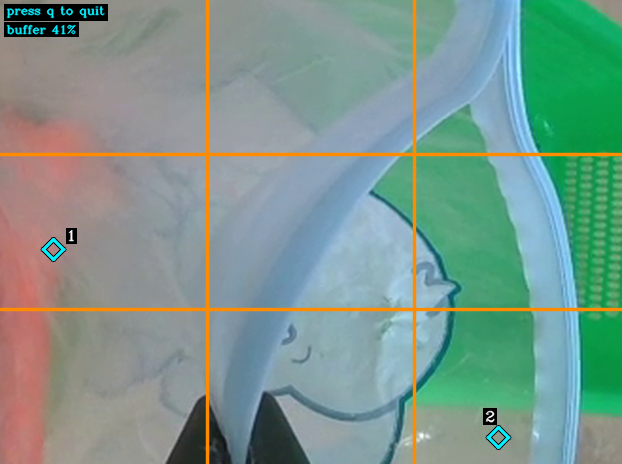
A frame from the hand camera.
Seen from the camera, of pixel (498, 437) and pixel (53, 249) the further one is pixel (498, 437).
